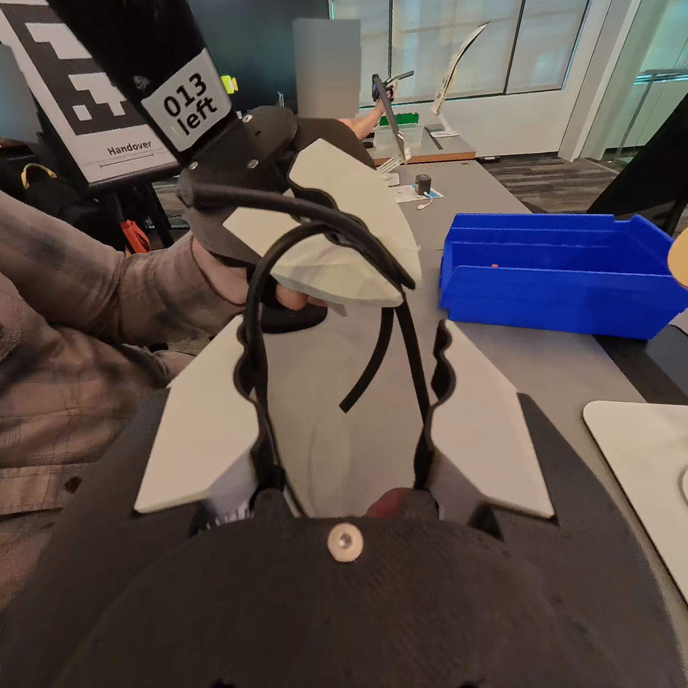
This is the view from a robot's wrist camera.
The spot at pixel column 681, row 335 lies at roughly 40 centimetres from the camera.
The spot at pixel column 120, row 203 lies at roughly 263 centimetres from the camera.
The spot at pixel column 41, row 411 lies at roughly 23 centimetres from the camera.
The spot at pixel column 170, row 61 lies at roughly 13 centimetres from the camera.
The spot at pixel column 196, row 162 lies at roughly 16 centimetres from the camera.
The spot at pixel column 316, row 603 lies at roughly 4 centimetres from the camera.
